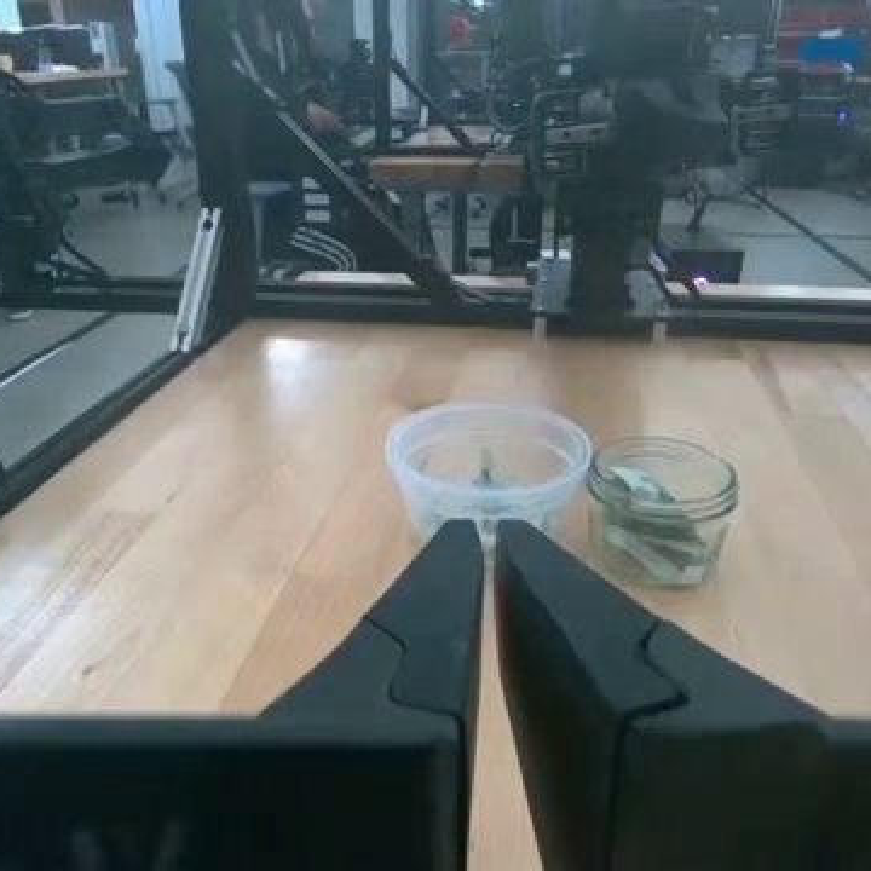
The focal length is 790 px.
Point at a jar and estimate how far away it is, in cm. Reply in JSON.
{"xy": [661, 482], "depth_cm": 39.3}
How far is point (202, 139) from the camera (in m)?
0.717
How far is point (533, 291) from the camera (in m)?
0.768
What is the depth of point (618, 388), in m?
0.608
